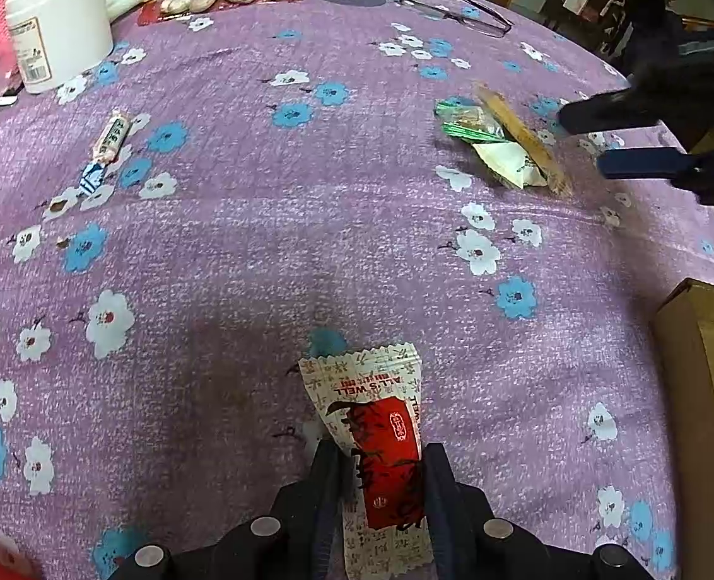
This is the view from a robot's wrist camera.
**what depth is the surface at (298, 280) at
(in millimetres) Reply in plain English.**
Looking through the camera, the surface at (298, 280) is about 150 millimetres away.

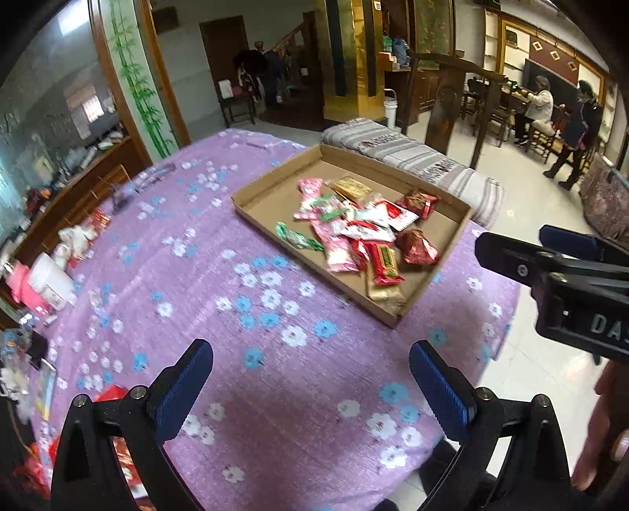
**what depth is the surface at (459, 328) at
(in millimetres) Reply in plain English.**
Looking through the camera, the surface at (459, 328) is about 220 millimetres away.

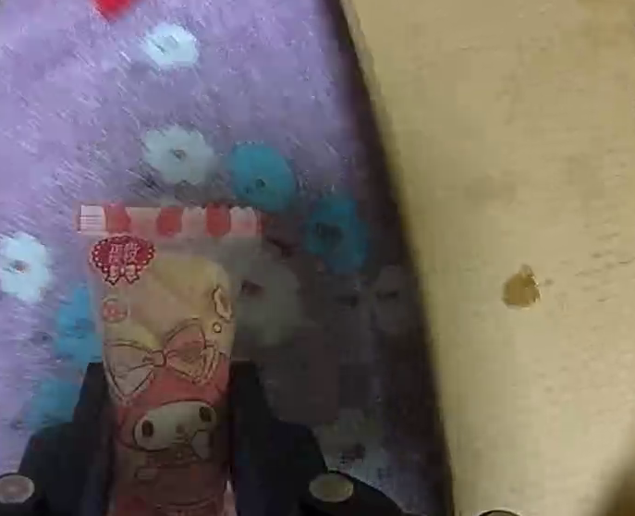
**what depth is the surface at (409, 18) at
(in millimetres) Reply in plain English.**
Looking through the camera, the surface at (409, 18) is about 170 millimetres away.

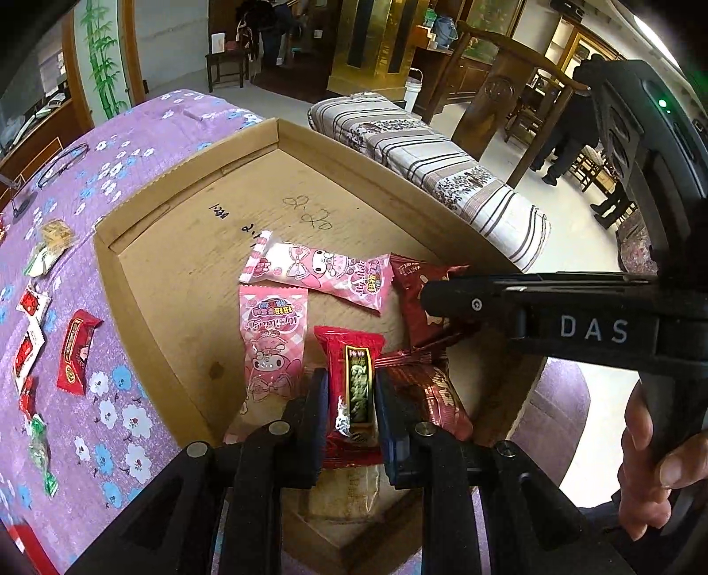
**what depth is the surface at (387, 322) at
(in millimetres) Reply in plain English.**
Looking through the camera, the surface at (387, 322) is about 169 millimetres away.

